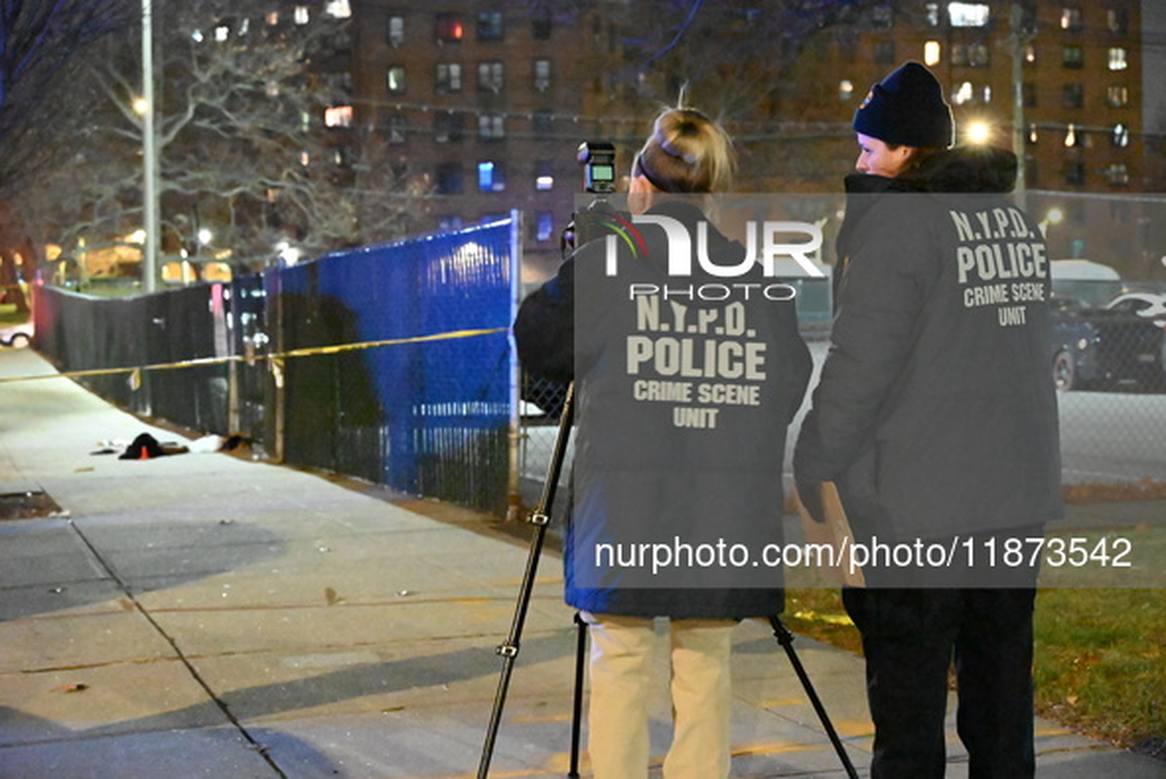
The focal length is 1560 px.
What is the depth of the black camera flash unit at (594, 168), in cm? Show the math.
Edge pixels: (596, 141), (596, 194)
Real size ≈ 14.8 cm
Size in pixels = 194 - 141 = 53 px
Depth = focal length · real size / size in pixels = 1560 · 14.8 / 53 = 435.6 cm
